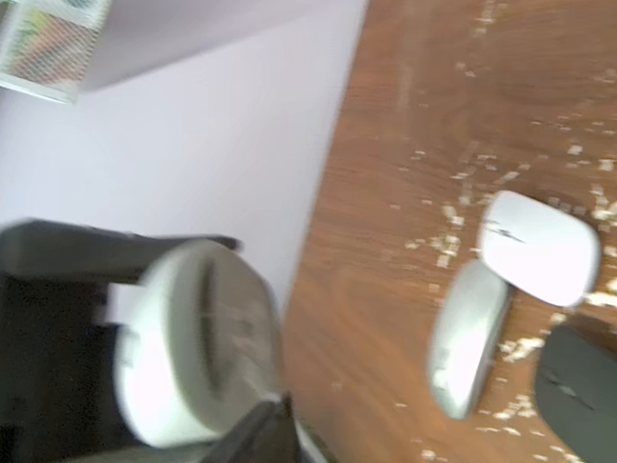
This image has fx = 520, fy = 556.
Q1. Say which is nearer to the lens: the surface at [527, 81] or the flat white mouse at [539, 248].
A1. flat white mouse at [539, 248]

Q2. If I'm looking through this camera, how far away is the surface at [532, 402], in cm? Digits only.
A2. 33.9

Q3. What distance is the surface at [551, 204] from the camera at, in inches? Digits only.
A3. 13.6

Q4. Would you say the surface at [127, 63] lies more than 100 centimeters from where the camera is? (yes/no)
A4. No.

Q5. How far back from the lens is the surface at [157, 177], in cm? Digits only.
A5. 72.8

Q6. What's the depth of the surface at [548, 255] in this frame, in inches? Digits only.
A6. 12.4

